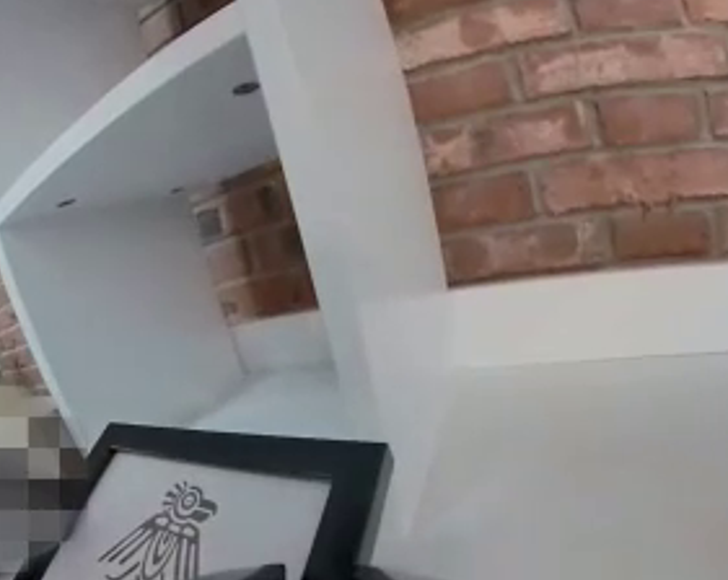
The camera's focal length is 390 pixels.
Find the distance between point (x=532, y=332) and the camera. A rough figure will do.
36 centimeters.
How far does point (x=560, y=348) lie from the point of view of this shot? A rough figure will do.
36 centimeters.
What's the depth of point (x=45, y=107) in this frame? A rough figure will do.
29 centimeters.
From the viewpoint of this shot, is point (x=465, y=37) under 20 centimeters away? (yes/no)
No.
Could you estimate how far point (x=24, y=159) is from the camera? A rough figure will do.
26 centimeters.
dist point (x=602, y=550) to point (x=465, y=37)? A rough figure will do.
46 centimeters.
